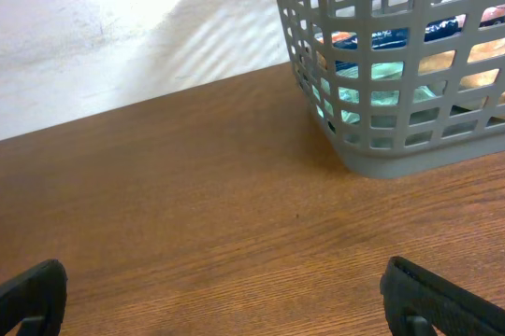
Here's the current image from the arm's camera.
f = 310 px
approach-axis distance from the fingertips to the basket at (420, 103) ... 16.1 centimeters
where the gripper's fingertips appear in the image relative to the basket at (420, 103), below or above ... below
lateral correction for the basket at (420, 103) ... right
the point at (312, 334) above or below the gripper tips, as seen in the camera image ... below
